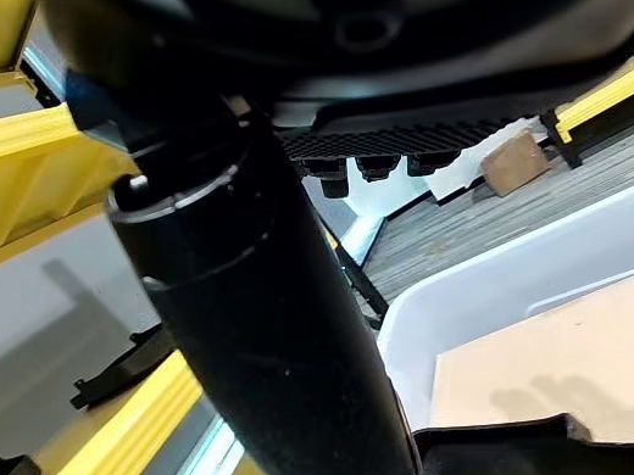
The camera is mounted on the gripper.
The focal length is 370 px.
The straight-line distance between the surface at (272, 454) and the surface at (287, 147) is 0.06 m.
The range from the camera to the surface at (272, 454) is 0.07 m.
The distance of the surface at (274, 323) from the surface at (324, 124) is about 0.03 m.
The distance from the camera to the surface at (350, 401) comes out to 0.07 m.
The 3D distance between the surface at (207, 357) and the surface at (350, 401) comes to 0.03 m.
In camera coordinates, the surface at (324, 124) has a depth of 0.06 m.
The picture puts the surface at (274, 323) at a depth of 0.06 m.
